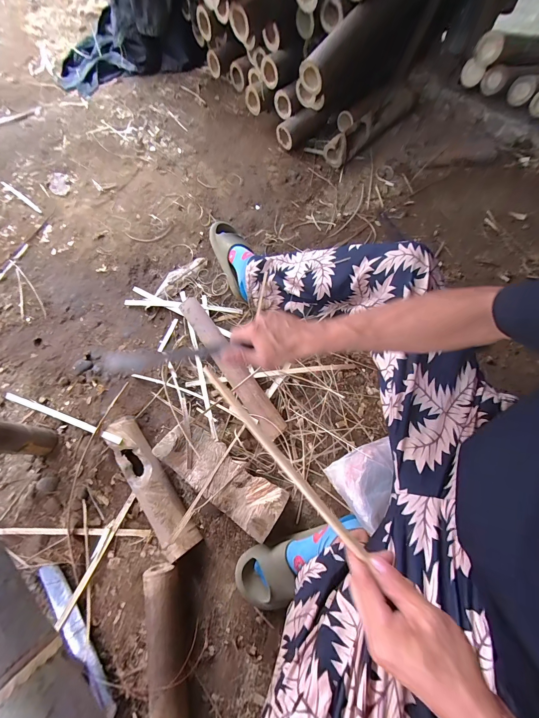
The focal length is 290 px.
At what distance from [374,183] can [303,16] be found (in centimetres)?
47.1

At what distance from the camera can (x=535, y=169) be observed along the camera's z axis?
989 mm

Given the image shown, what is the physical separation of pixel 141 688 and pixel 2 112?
6.119 feet

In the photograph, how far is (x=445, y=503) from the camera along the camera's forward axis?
387mm

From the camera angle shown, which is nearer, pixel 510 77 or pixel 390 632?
pixel 390 632

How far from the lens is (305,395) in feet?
2.351

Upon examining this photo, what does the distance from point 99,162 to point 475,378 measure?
1.295 m

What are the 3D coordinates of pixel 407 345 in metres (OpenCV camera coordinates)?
(0.181, -0.018, 0.382)

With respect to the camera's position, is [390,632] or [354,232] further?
[354,232]

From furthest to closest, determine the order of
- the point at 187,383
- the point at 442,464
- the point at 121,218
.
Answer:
the point at 121,218 → the point at 187,383 → the point at 442,464

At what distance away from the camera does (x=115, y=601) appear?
579mm

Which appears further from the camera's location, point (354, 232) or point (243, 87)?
point (243, 87)

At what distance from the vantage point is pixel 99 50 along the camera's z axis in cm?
121.4

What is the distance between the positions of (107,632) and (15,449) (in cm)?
39.7

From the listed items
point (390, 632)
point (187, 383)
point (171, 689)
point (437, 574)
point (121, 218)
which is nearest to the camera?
point (390, 632)

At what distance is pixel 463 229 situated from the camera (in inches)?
36.36

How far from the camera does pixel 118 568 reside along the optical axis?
59.8cm

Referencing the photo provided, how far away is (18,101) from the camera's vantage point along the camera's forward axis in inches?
45.27

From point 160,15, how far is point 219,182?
1.842ft

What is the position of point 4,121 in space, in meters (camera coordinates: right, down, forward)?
(-1.023, -0.917, 1.122)

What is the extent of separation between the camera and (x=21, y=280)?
0.850 metres

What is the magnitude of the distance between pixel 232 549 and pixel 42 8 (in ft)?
7.929

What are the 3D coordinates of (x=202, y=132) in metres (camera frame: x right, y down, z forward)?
(-0.238, -0.812, 1.041)
